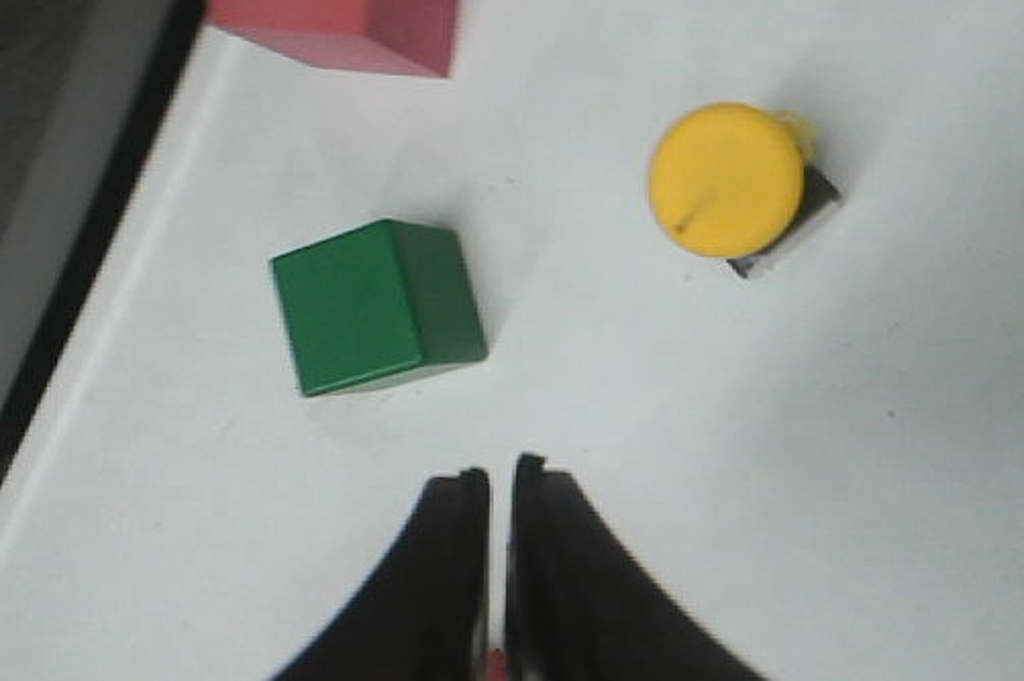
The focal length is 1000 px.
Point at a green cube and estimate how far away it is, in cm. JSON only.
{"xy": [378, 304], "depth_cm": 31.5}
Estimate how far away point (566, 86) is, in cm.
34.2
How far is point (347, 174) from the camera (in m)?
0.379
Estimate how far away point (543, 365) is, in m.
0.345
